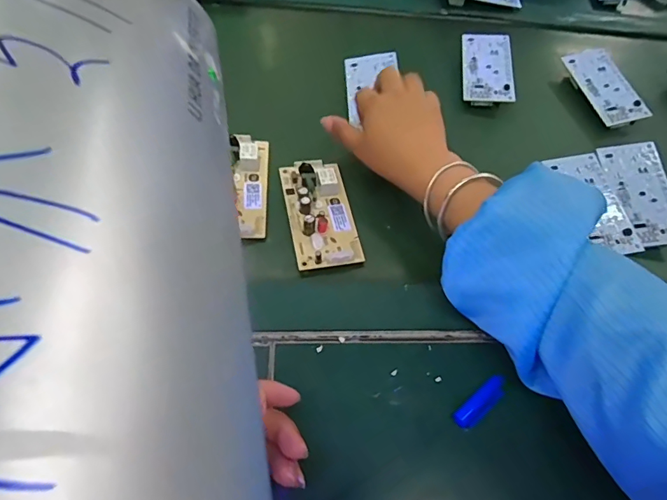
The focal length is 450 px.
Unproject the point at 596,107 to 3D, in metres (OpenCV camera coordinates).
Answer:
(0.294, -0.158, 0.487)

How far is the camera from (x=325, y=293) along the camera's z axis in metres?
0.36

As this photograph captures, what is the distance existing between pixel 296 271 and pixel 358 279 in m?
0.05

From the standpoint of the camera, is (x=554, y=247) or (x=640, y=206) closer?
(x=554, y=247)

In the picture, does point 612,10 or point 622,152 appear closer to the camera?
point 622,152

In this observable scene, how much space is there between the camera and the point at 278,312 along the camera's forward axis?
13.75 inches

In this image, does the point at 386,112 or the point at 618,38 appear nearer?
the point at 386,112

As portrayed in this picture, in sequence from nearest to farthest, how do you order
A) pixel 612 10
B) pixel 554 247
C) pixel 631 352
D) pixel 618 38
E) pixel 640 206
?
pixel 631 352
pixel 554 247
pixel 640 206
pixel 618 38
pixel 612 10

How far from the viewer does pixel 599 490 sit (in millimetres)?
317

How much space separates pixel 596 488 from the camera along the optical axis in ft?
1.04

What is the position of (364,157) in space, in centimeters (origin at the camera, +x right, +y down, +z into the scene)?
(2.8, -8.0, 40.0)

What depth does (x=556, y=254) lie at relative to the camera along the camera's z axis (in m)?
0.27

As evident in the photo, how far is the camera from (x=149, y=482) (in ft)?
0.31

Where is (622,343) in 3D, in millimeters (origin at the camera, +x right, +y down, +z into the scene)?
(166, 54, 242)

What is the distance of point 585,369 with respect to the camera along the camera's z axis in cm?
26.0

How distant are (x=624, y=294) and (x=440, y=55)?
1.224ft

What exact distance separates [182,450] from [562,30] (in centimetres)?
68.8

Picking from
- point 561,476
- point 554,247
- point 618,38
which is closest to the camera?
point 554,247

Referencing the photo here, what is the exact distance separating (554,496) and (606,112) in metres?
0.40

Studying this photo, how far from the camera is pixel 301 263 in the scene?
1.231 ft

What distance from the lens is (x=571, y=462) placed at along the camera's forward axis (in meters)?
0.33

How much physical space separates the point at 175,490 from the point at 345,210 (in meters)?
0.33

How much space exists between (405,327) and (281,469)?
0.14 m
